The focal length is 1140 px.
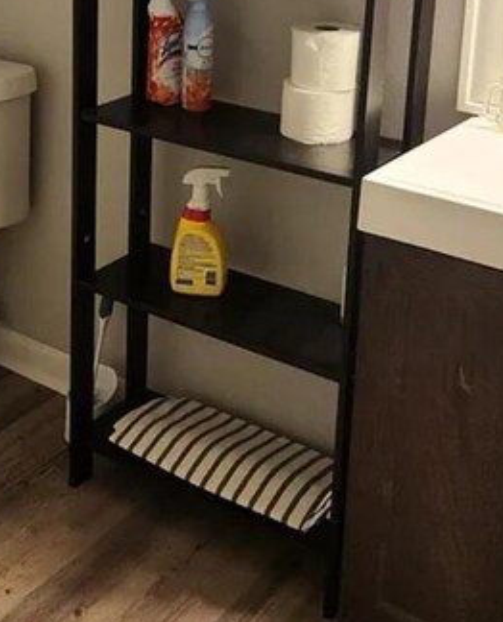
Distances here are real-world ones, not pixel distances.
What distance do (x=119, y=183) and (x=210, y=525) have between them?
0.72 meters

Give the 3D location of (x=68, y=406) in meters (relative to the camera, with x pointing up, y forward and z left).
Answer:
(-0.20, 2.54, 0.40)

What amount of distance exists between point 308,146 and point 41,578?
0.94 m

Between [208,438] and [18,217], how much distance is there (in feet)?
2.26

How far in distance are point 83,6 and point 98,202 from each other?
0.58 meters

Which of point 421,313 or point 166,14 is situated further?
point 166,14

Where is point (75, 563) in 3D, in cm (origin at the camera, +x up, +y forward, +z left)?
(-47, 221, 33)

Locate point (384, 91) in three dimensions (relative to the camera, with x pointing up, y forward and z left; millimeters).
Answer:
(389, 1994, -237)

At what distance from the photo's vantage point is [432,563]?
69.5 inches

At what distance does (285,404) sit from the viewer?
93.2 inches

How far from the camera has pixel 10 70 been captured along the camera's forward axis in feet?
7.86

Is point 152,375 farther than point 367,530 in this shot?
Yes

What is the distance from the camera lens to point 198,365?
8.11 ft

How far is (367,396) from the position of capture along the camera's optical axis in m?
1.73

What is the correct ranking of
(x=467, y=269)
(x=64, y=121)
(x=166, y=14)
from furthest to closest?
(x=64, y=121) > (x=166, y=14) > (x=467, y=269)

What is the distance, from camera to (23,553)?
2227mm

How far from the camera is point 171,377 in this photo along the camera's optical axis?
2.53 m

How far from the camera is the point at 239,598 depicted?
2158 mm

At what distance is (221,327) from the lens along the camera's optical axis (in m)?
2.11

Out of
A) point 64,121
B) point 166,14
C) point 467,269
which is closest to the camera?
point 467,269

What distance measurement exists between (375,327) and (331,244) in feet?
1.68

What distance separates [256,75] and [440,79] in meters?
0.37

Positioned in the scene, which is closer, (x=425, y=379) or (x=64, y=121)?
(x=425, y=379)
